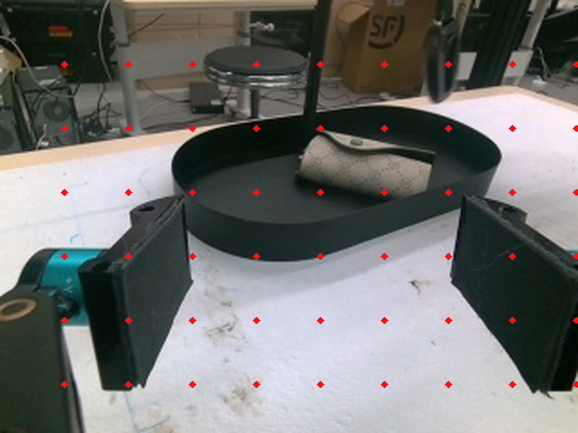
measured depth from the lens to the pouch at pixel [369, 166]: 31.3cm.
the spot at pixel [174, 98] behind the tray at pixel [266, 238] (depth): 202.1cm.
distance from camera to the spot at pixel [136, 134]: 176.6cm.
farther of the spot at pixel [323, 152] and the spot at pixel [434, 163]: The spot at pixel [434, 163].
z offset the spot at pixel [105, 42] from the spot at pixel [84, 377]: 206.6cm.
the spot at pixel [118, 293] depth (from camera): 6.9cm.
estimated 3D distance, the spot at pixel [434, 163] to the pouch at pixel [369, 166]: 11.0cm.
